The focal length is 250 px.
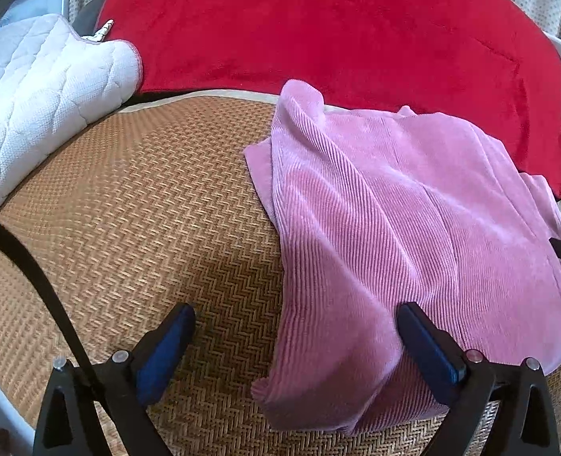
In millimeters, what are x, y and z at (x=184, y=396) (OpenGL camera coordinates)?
(-47, -78, -90)

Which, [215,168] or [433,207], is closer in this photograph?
[433,207]

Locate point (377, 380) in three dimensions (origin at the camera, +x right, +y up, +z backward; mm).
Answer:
(40, -65, -84)

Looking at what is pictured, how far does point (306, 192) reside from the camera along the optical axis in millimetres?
145

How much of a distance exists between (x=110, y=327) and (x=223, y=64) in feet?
1.34

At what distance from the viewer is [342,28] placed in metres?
0.30

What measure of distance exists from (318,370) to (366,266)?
5.7 centimetres

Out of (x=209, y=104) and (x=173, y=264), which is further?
(x=209, y=104)

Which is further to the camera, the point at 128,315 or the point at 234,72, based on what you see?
the point at 234,72

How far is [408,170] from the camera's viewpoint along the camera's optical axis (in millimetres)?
172

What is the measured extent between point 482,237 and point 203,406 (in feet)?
0.64

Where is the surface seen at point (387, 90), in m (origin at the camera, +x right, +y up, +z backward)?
(0.171, 0.228, -0.332)

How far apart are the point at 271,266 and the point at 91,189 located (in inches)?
7.14

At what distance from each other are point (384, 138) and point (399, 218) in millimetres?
93

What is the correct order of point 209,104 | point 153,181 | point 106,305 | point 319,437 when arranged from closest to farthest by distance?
point 319,437, point 106,305, point 153,181, point 209,104

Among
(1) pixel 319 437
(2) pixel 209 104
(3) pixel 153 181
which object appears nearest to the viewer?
(1) pixel 319 437

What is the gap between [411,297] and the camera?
0.356 ft

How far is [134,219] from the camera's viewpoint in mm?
156

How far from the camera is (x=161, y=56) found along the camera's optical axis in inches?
13.39

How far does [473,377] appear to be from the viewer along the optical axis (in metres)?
0.05

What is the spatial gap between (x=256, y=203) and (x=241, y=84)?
285 millimetres

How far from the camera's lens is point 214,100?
0.30 meters

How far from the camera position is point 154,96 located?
36.0 centimetres
